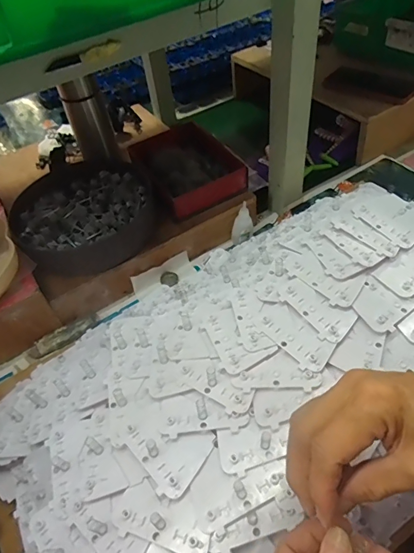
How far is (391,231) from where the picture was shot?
469 mm

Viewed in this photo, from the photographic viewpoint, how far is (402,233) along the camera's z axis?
46.3cm

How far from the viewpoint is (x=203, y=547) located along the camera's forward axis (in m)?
0.317

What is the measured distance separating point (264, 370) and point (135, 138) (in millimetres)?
592

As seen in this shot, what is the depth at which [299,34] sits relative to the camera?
45.8 cm

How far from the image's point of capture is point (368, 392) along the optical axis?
0.244 metres

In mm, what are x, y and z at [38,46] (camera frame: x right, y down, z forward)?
(-121, -165, 284)

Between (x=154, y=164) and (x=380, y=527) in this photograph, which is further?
(x=154, y=164)

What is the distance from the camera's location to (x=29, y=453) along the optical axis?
420 mm

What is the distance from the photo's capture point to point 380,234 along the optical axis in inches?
18.35

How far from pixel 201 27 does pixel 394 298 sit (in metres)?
0.364

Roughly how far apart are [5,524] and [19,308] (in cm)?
23.9

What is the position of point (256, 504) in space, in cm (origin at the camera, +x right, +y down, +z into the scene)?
(4.2, 19.1, 33.2)

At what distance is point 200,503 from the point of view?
33.4 cm

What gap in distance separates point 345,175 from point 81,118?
47.1 centimetres

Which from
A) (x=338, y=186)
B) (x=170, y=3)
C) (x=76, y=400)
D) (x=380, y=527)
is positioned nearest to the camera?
(x=170, y=3)

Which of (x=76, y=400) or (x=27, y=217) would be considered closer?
(x=76, y=400)

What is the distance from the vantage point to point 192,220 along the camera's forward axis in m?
0.613

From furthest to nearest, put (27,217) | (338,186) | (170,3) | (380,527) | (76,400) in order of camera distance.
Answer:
(338,186) > (27,217) > (76,400) > (380,527) > (170,3)

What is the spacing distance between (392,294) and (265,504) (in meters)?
0.245

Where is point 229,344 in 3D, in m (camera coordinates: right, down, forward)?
(0.023, 0.070, 0.406)

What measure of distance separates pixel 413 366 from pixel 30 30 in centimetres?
43.2

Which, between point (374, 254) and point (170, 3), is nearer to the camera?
point (170, 3)
